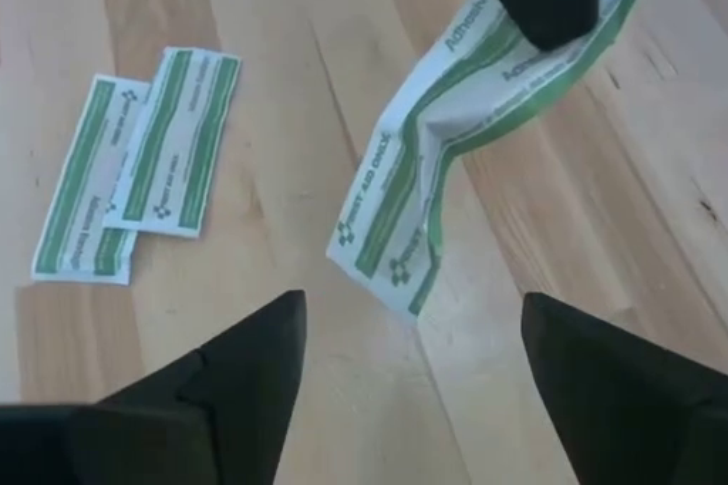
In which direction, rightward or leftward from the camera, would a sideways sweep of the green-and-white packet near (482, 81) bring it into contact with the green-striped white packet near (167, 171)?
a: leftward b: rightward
a

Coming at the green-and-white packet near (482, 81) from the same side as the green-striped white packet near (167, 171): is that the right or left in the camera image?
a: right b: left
b

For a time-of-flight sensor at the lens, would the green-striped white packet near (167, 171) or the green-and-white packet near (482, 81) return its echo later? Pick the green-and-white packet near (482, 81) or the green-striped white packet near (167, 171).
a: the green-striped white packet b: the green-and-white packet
a

